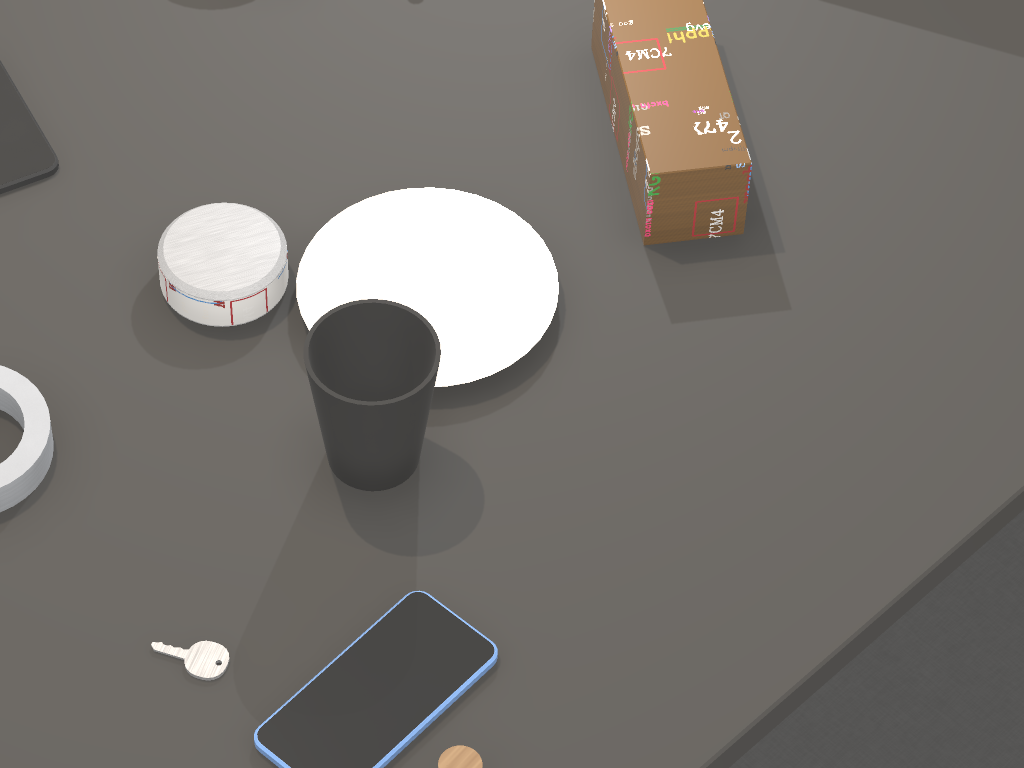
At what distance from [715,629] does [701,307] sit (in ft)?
0.845

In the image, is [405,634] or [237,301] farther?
[237,301]

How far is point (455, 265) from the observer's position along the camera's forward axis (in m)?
2.097

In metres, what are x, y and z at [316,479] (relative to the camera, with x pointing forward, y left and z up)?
(1.988, 0.124, -0.060)

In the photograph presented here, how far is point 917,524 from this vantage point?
1.978 m

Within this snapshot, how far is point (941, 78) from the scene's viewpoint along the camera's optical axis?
222.3 cm

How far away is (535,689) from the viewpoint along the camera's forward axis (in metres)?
1.893

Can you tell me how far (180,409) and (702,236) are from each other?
374 millimetres

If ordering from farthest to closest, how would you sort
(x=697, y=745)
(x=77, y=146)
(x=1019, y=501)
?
1. (x=77, y=146)
2. (x=1019, y=501)
3. (x=697, y=745)

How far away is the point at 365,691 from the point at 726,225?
44.0 cm

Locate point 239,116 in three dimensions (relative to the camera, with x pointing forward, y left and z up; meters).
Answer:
(2.183, 0.189, 0.186)

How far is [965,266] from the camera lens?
2113mm

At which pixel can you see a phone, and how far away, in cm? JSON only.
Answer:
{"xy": [379, 690], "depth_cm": 188.0}

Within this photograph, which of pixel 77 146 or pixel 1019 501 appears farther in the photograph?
pixel 77 146

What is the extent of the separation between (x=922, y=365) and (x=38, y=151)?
2.022 feet

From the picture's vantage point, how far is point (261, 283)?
6.708ft

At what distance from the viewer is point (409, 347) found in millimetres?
1961

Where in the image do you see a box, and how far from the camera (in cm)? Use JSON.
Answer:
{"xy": [672, 118], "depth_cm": 209.4}

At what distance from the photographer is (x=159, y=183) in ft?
7.027
